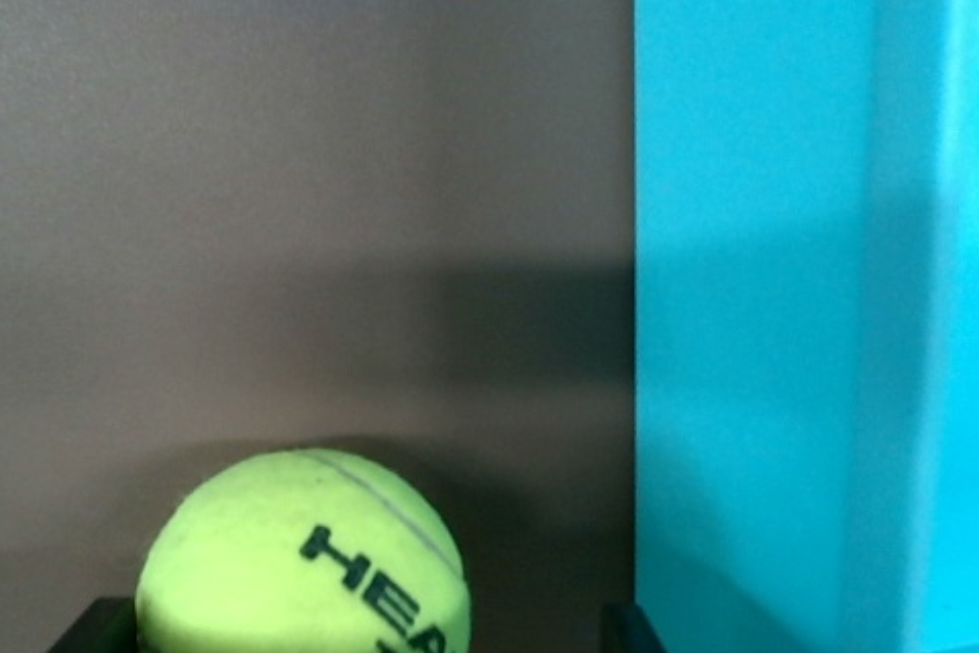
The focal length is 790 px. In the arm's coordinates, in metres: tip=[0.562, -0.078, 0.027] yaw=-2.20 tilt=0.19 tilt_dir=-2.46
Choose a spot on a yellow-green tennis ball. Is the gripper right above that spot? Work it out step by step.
Yellow-green tennis ball: pixel (304, 627)
Going straight down, the gripper lands at: (375, 621)
Error right in the picture ≈ -0.016 m
Error up in the picture ≈ 0.015 m
Picture right, in the arm's axes = (cos(yaw), sin(yaw)) = (cos(-2.20), sin(-2.20)) = (-0.589, -0.808)
Picture up, in the arm's axes = (-sin(yaw), cos(yaw)) = (0.808, -0.589)
Move = error right × picture right + error up × picture up = -0.016 × (-0.589, -0.808) + 0.015 × (0.808, -0.589) = (0.022, 0.004) m
Goal = tip + move = (0.562, -0.078) + (0.022, 0.004) = (0.584, -0.074) m
Length of the move = √(0.022² + 0.004²) = 0.022 m
Lined up (within 0.02 m)? 0.022 ≥ 0.02, so no
